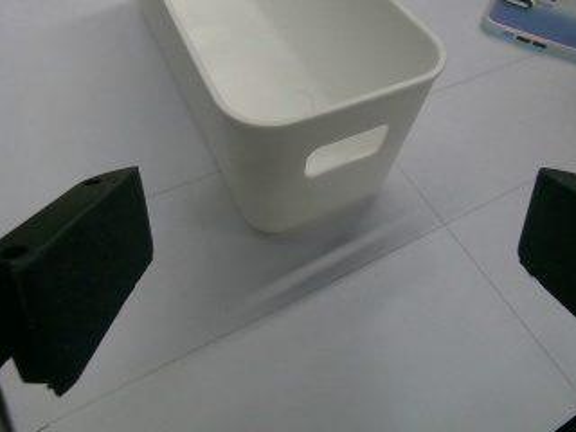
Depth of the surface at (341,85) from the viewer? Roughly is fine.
Somewhere near 25 centimetres.

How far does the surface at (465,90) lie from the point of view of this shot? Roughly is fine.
It's about 28 centimetres away.

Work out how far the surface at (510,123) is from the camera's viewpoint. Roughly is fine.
Its depth is about 26 centimetres.

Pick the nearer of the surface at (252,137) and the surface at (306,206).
That's the surface at (252,137).

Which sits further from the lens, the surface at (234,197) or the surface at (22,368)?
Looks like the surface at (234,197).

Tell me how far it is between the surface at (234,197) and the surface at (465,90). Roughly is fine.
Looks like 19 centimetres.

